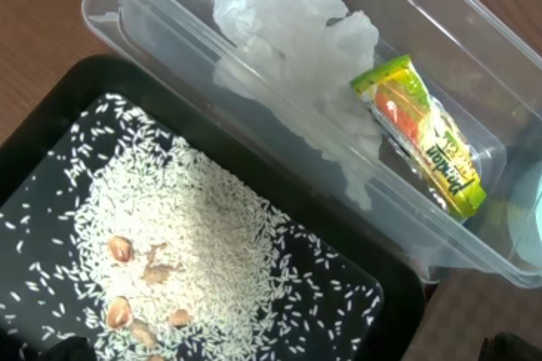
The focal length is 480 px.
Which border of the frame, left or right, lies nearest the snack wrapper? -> right
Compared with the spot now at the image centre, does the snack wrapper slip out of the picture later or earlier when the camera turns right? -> later
